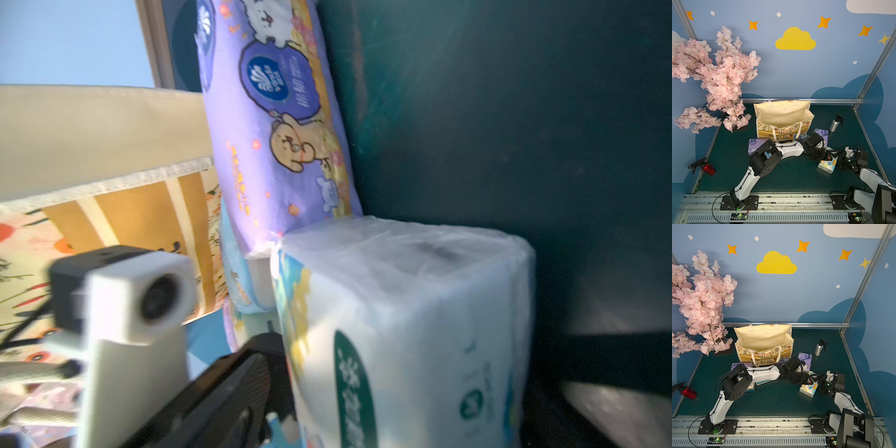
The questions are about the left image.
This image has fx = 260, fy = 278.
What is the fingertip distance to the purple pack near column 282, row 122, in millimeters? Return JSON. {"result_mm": 112}
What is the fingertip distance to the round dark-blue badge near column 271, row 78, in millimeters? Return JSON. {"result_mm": 132}
